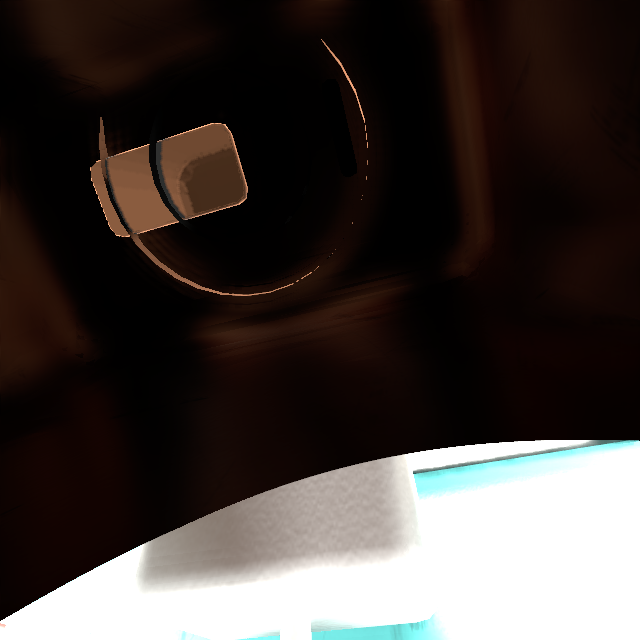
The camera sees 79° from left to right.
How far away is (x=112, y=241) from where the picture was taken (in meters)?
0.064

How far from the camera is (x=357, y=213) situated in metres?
0.059

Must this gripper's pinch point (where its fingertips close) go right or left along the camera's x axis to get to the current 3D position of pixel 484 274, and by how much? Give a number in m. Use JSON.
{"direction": "right", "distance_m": 0.019}

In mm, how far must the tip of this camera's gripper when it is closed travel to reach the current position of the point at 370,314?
109

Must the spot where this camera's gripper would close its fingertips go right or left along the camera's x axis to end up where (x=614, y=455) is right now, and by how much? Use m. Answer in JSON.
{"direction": "right", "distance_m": 0.040}

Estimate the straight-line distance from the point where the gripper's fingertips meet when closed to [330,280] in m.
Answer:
0.098

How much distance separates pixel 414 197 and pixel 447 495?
0.147 ft

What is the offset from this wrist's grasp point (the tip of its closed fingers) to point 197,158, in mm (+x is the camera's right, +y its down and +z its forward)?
(-21, 4, -98)

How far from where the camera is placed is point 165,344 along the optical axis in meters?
0.063

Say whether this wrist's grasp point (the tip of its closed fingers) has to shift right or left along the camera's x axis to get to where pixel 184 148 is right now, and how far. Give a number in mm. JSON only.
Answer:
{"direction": "left", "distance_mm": 22}

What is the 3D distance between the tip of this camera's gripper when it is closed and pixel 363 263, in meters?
0.098

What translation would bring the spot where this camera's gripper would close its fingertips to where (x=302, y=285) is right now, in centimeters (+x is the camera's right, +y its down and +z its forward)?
(-0.5, 2.3, -9.5)

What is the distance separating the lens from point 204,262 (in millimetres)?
64

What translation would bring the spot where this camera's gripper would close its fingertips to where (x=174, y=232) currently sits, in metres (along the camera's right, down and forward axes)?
(-0.026, 0.014, -0.094)

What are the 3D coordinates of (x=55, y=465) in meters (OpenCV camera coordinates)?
(-0.020, 0.011, 0.029)

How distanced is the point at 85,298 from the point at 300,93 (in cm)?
4.8
